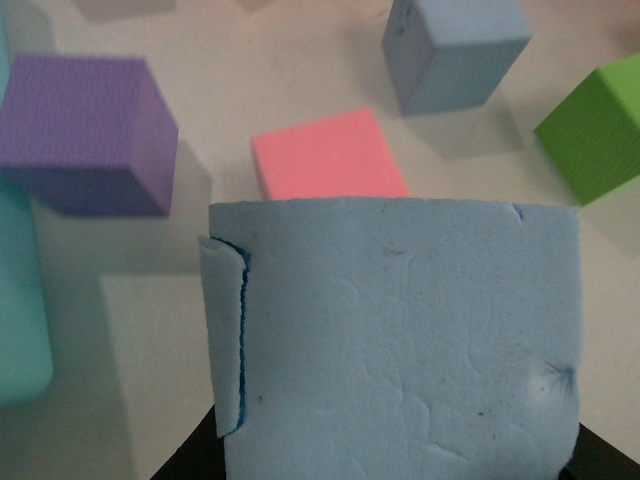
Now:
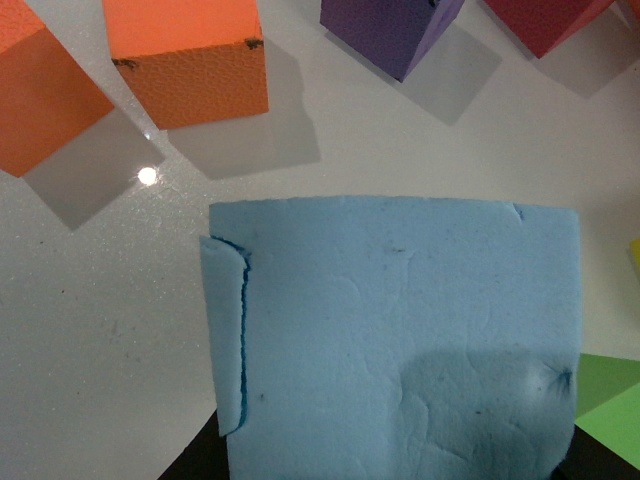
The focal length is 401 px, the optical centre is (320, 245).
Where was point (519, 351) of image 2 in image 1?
moved
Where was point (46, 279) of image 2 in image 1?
[234, 38]
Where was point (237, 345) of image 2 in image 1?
moved
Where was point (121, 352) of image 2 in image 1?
[289, 84]
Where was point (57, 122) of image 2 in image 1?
out of view
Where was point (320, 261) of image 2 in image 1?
moved
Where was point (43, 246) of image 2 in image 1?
[232, 19]
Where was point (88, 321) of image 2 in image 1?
[264, 64]
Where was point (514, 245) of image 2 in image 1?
moved
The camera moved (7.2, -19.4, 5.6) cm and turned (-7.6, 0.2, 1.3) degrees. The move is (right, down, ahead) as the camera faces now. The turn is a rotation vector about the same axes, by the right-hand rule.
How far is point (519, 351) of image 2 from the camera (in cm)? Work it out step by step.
In image 1: it moved, so can't triangulate
Estimated depth ≈ 6.1 cm
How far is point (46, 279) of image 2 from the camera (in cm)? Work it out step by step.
In image 1: (234, 38)
Lens distortion: small
Corrected for the turn = (234, 38) rotated by (7.6, -0.2, -1.3) degrees = (220, -33)
Disparity in y = -33 - 279 = -312 px
Pixels from centre = -33 - 245 = -278 px
Depth = (focal length × move down - pixels from centre × move ahead) / disparity = (401 × (-19.4) - (-278) × 5.6) / (-312) = (-7779.4 - (-1556.8)) / (-312) = -6222.6 / (-312) = 19.9 cm
